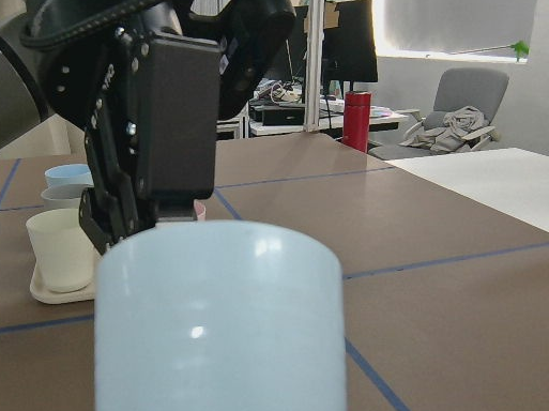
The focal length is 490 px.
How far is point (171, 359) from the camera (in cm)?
12.9
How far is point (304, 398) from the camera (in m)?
0.129
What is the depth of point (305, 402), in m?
0.129
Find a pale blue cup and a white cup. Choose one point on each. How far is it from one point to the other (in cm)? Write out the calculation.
Pale blue cup: at (70, 173), depth ≈ 77.3 cm
White cup: at (219, 335), depth ≈ 12.9 cm
Offset in the image plane ≈ 23.9 cm
Depth offset = 77.3 − 12.9 = 64.4 cm
Distance = √(offset in the image plane² + depth offset²) = √(23.9² + 64.4²) = 68.7 cm
